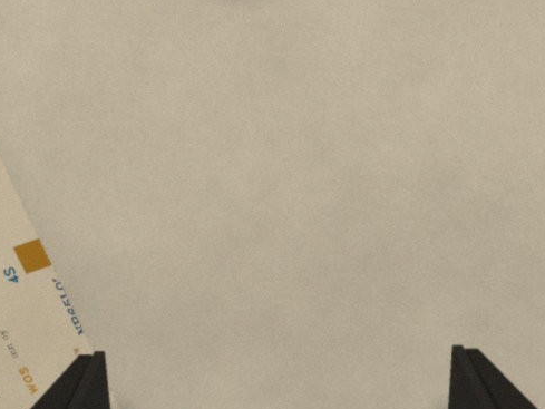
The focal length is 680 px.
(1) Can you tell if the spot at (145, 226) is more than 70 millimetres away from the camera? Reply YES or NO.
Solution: YES.
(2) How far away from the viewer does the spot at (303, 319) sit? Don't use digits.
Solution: One hundred thirty-six millimetres.
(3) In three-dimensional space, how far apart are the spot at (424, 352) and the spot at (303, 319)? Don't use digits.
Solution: Twenty-six millimetres.
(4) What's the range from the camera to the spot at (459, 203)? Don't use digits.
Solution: One hundred twenty-nine millimetres.
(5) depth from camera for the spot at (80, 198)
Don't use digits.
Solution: One hundred twenty-seven millimetres.
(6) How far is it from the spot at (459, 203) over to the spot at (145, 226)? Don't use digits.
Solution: Sixty millimetres.
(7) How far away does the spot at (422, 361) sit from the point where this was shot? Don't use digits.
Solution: One hundred thirty-nine millimetres.
